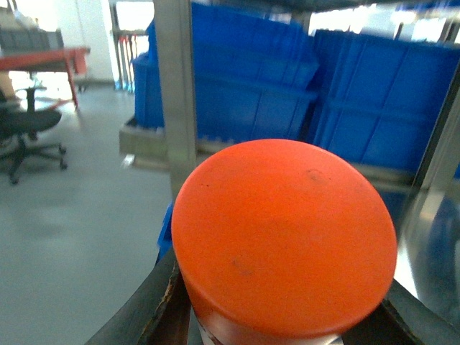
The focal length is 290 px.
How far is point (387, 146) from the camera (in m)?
0.755
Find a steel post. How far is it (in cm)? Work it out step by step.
Location: (176, 86)
Edge pixels: (163, 101), (195, 99)
Apparent span = sqrt((195 - 163)^2 + (101 - 99)^2) = 32 px
Physical span: about 6.7 cm
Distance from the camera = focal length * physical span / apparent span = 290 * 6.7 / 32 = 60.7 cm
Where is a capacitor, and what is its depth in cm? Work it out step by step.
Location: (283, 229)
Edge pixels: (172, 242), (396, 242)
Apparent span = 396 - 172 = 224 px
Physical span: about 4.9 cm
Distance from the camera = focal length * physical span / apparent span = 290 * 4.9 / 224 = 6.3 cm
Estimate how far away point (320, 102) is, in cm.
75.3
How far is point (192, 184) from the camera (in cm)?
6.8
